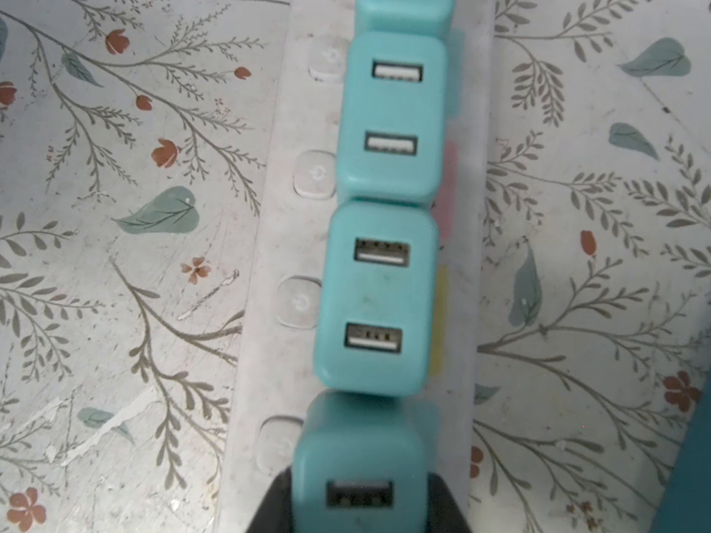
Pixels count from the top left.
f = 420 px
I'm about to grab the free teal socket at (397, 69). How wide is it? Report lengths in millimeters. 25
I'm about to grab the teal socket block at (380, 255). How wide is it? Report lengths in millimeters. 25
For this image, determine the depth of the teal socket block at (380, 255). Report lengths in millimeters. 96
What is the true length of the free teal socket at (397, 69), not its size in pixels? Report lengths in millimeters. 40
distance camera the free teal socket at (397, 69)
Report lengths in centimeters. 10.4
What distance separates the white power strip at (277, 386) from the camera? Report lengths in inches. 5.3
